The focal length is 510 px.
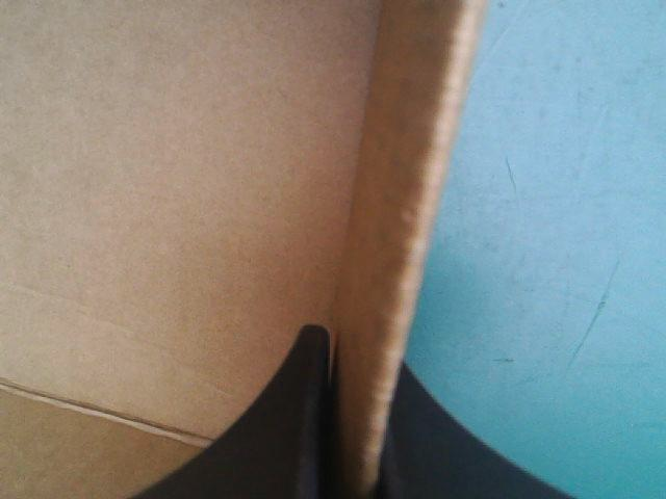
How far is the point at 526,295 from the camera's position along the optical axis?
0.178 metres

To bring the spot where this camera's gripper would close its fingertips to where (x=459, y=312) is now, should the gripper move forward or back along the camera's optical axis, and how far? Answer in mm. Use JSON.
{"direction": "forward", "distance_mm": 57}

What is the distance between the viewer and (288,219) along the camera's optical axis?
0.174 meters

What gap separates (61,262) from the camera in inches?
7.35

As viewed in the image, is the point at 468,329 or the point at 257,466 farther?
the point at 468,329

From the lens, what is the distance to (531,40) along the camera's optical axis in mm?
172

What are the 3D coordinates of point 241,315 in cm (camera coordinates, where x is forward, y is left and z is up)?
(18.2, 3.2, -3.2)

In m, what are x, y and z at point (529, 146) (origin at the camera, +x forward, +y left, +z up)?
(0.174, -0.067, 0.027)

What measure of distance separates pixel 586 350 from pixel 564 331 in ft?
0.033

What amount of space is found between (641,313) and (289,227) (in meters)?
0.123

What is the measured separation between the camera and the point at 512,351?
0.180 meters

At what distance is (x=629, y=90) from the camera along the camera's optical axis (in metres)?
0.171

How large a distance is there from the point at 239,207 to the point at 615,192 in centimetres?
12.6

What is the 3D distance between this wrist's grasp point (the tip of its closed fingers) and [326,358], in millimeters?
23

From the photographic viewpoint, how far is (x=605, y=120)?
17.2 centimetres

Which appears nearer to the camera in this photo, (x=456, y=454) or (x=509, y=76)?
(x=456, y=454)

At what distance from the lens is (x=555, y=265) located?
0.580 feet

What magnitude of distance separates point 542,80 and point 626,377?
0.346 ft

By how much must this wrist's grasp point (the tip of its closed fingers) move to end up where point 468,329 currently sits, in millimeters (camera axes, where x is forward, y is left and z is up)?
(58, -46, -4)

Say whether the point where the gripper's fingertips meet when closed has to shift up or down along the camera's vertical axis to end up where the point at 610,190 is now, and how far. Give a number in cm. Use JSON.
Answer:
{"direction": "up", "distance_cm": 4.4}

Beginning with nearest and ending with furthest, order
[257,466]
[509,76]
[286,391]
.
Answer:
[257,466] → [286,391] → [509,76]

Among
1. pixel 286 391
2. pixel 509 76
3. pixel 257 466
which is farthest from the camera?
pixel 509 76

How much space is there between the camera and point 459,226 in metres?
0.177

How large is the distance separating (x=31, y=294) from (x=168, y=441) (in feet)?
0.243

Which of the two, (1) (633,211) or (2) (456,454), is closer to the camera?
(2) (456,454)

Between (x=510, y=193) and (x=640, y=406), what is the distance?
0.086 metres

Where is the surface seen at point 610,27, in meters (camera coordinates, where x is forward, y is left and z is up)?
(0.170, -0.091, 0.065)
